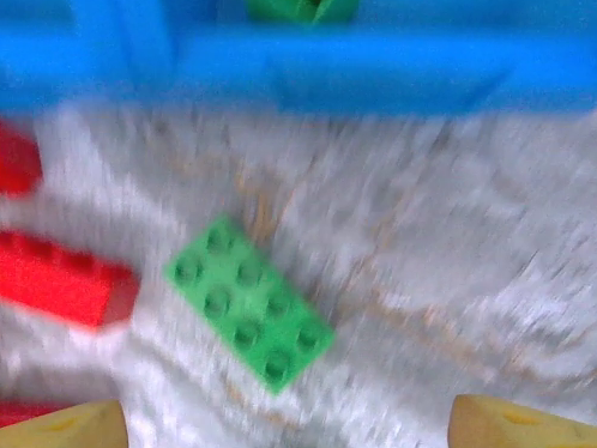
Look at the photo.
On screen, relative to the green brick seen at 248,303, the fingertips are lower.
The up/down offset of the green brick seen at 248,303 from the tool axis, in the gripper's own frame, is 2.2 cm down.
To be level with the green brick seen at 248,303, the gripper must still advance 7.8 cm.
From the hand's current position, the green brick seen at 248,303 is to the left.
